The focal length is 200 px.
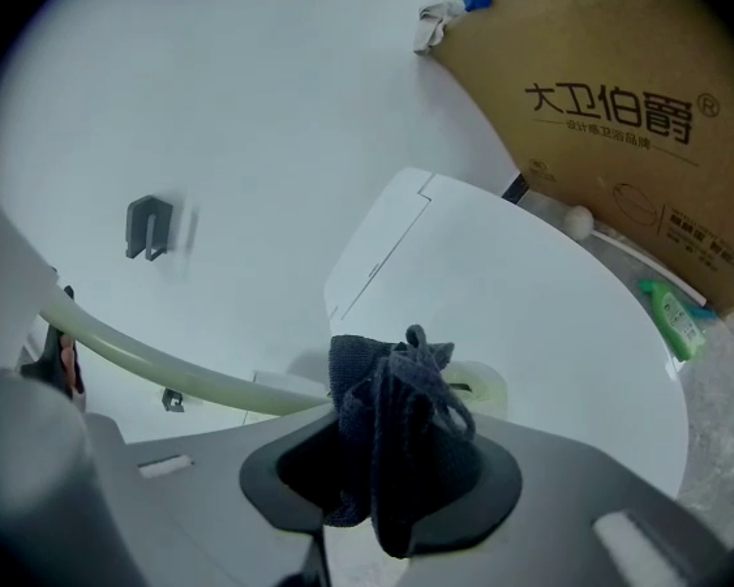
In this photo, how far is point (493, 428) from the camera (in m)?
0.058

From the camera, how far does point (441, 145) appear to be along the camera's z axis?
49.6cm

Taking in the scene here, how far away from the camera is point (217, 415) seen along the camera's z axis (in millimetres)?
1103

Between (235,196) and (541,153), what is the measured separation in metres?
0.893

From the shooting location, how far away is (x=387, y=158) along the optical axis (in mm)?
504

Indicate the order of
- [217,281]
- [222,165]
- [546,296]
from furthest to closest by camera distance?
[217,281]
[222,165]
[546,296]

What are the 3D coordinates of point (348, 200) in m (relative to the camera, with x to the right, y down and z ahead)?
(-0.057, -0.279, 0.560)

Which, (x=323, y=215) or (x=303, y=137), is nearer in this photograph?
(x=303, y=137)

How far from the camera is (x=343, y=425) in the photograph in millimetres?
76

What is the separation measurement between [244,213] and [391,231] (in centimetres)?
44.3

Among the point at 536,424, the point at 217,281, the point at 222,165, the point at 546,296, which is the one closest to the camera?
the point at 536,424

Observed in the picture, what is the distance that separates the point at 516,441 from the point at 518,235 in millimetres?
199

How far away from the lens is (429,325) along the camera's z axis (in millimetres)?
236

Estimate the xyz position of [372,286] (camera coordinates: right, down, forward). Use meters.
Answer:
(0.010, -0.014, 0.374)

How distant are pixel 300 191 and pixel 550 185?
2.669ft

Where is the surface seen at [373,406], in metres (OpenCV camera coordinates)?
(0.002, 0.047, 0.075)

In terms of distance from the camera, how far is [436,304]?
0.238 m

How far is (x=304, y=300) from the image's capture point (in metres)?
0.749

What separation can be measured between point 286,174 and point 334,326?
1.405 ft

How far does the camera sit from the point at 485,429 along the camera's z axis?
58 millimetres

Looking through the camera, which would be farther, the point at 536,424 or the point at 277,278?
the point at 277,278

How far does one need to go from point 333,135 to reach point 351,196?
0.177m

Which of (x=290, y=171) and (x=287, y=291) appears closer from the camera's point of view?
(x=290, y=171)
